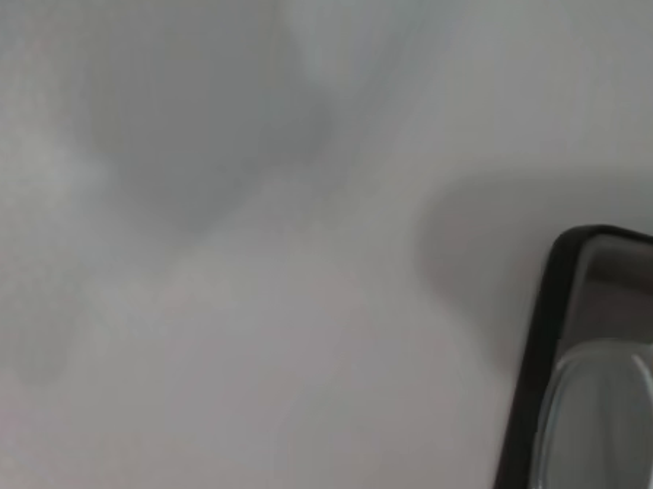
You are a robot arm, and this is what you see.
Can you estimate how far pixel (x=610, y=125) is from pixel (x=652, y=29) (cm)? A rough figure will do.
Approx. 3 cm.
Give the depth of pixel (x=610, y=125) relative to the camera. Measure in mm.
Approx. 230 mm.
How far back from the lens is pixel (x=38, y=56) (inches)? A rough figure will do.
Approx. 8 in.
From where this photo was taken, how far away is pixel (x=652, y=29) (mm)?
Approx. 230 mm.
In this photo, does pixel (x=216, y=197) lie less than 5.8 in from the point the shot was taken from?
No.
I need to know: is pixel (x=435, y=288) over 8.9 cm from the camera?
Yes.
